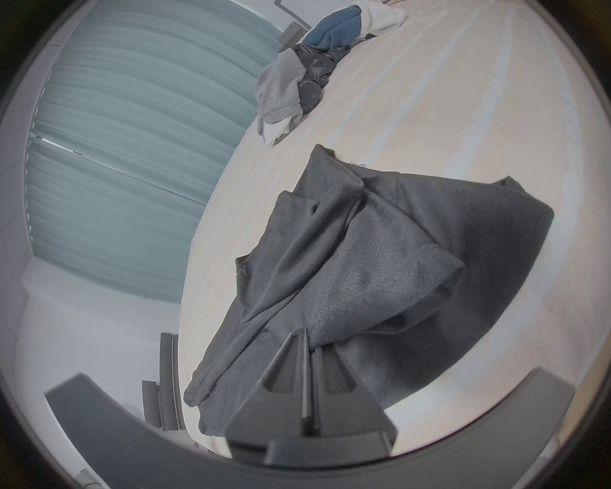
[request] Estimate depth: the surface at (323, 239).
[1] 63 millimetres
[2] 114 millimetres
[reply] 2
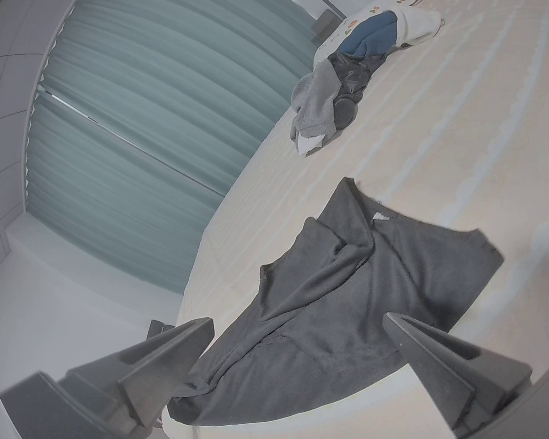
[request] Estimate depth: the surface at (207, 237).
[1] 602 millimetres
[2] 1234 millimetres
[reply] 2
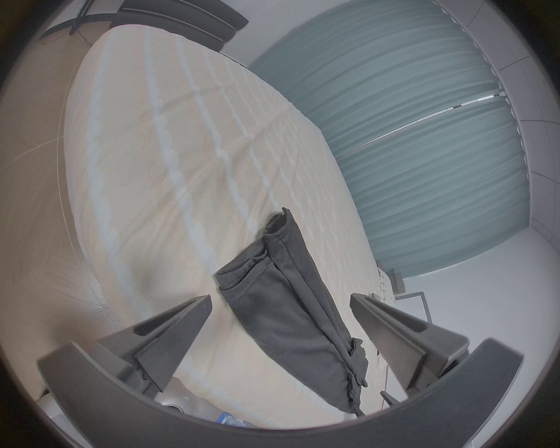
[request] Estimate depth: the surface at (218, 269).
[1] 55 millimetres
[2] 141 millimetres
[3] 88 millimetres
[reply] 2
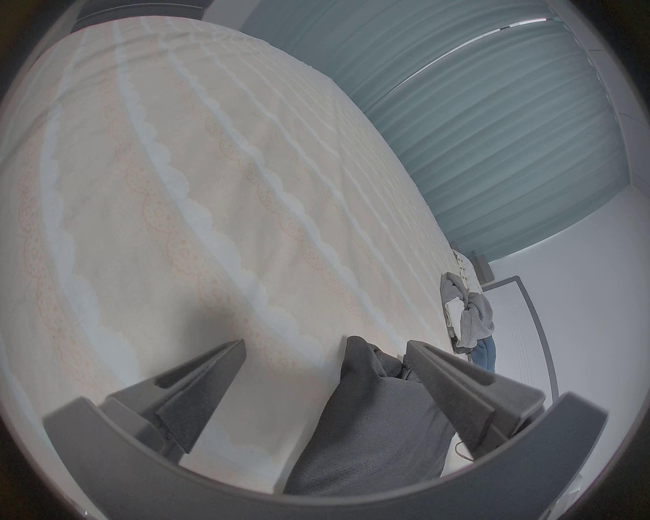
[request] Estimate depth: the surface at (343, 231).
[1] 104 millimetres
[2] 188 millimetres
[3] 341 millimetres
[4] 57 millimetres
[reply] 2
